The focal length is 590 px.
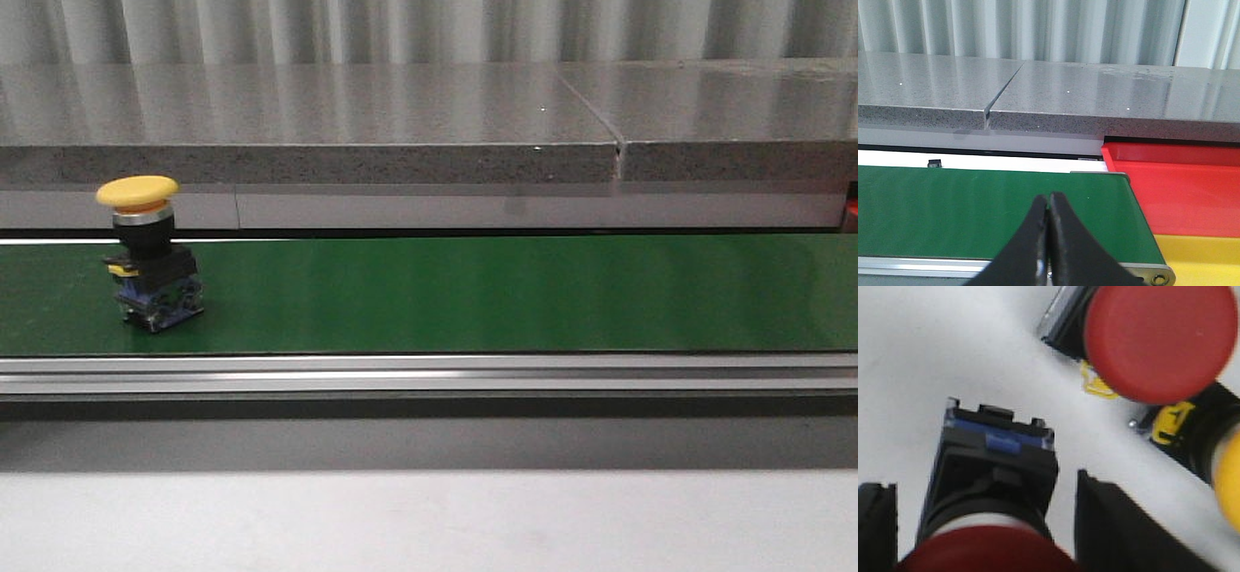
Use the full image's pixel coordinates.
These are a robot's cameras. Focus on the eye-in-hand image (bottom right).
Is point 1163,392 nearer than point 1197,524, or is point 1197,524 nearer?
point 1163,392

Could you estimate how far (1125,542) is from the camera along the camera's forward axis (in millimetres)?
101

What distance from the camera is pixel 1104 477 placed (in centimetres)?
24.0

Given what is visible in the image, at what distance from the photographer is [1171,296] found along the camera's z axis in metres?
0.146

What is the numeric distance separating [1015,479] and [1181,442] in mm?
82

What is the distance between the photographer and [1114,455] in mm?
238

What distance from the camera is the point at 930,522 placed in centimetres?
13.0

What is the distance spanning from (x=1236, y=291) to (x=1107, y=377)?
3.99 inches

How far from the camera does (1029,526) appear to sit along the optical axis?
12.4 centimetres

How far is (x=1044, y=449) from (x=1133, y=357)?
32 millimetres

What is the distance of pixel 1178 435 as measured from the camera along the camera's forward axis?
0.201m

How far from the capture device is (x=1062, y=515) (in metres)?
0.241

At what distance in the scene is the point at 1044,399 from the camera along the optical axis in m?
0.227

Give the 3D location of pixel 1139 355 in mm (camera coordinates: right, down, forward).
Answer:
(22, -18, 149)

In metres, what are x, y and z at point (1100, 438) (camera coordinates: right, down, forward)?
(0.020, 0.004, 0.235)

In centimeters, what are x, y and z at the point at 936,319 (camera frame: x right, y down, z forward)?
(-4.1, -4.0, 21.2)

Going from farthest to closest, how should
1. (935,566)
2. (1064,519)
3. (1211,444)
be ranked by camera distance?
(1064,519) > (1211,444) > (935,566)

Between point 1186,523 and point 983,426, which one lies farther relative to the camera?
point 1186,523

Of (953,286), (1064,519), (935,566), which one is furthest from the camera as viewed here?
(1064,519)

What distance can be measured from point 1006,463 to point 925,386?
3.58 inches

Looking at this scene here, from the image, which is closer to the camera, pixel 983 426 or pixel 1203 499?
pixel 983 426

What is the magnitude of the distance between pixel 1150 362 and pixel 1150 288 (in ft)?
0.060

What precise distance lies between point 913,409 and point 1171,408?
9.3cm
